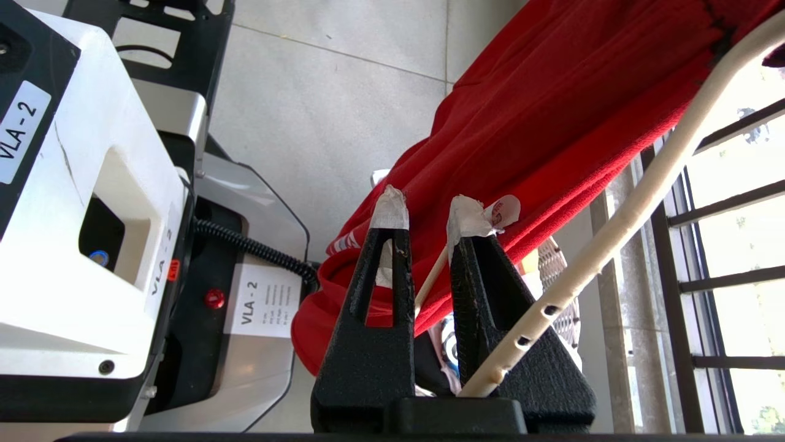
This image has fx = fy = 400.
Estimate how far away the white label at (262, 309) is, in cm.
57.5
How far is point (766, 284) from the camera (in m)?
0.655
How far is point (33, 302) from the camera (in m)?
0.173
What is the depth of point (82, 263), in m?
0.211
